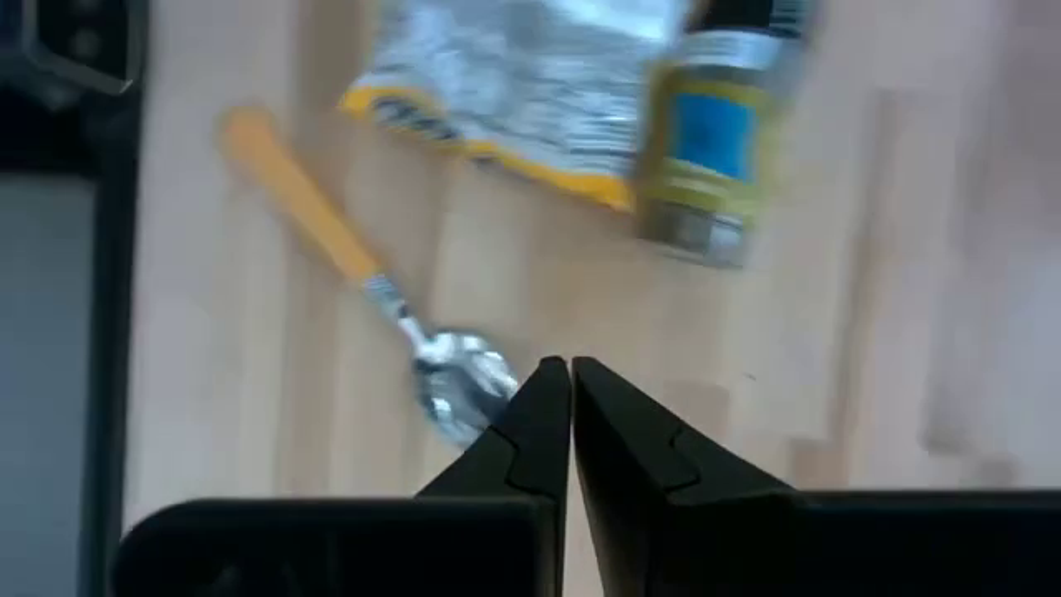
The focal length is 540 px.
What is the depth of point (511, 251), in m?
0.24
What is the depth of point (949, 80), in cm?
22.6
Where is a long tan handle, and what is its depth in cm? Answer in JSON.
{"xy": [256, 148], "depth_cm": 23.4}
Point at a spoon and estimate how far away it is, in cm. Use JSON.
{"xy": [461, 372], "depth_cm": 23.1}
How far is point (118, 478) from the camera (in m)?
0.25
